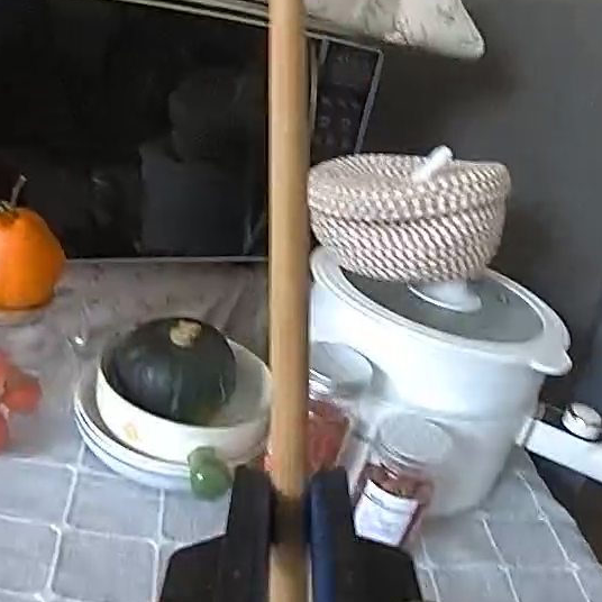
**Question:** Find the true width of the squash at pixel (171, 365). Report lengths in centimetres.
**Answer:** 10.4

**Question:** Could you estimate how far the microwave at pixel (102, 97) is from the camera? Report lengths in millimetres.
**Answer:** 552

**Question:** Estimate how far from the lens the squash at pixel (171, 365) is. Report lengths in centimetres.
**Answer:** 53.4

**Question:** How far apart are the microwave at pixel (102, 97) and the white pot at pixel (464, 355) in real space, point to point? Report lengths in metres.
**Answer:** 0.362

